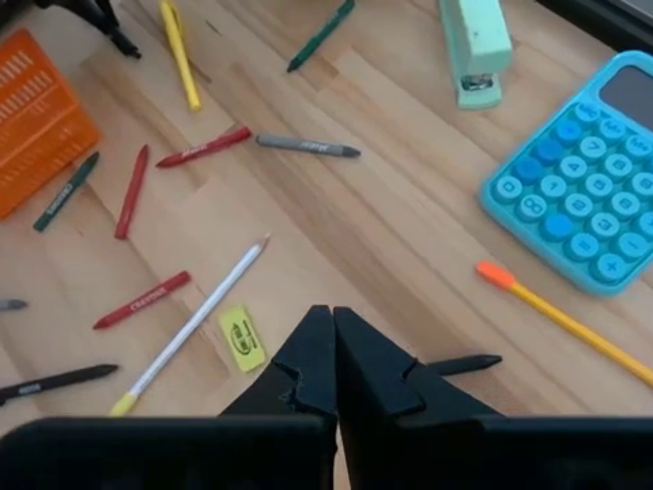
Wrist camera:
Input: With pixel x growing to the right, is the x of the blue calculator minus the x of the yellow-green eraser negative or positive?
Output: positive
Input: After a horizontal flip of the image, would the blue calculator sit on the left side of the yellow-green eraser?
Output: yes
